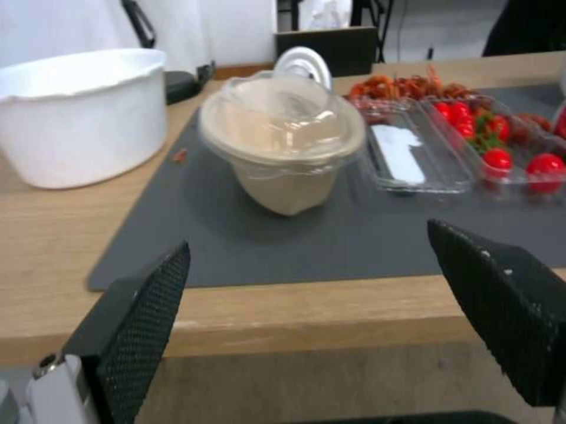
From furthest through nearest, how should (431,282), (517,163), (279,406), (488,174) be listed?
(279,406), (517,163), (488,174), (431,282)

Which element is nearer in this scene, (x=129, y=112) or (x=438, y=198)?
(x=438, y=198)

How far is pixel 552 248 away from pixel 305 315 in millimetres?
209

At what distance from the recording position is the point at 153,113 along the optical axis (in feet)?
1.281

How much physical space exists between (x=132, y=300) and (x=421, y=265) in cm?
21.6

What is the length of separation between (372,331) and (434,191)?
13.5cm

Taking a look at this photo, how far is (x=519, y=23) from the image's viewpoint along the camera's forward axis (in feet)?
4.930

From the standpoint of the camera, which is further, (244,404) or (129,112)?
(244,404)

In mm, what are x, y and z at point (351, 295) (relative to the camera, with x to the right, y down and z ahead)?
(52, 45, 217)

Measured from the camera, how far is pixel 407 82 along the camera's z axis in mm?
496

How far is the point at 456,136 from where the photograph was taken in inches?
12.75

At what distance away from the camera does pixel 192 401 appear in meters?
0.949

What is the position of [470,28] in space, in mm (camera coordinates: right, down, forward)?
(1662, -1236, 2516)

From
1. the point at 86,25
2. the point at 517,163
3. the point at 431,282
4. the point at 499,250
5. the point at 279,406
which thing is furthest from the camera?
the point at 279,406

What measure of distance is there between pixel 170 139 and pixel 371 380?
0.868 metres

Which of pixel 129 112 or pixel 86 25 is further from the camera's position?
pixel 86 25

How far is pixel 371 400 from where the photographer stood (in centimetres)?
92.5

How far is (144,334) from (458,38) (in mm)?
3185

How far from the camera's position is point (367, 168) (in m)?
0.301

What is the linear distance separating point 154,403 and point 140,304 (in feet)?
3.478

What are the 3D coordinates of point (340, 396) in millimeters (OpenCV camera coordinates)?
(190, 444, 937)

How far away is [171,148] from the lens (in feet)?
1.413

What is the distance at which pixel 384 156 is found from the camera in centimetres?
33.5
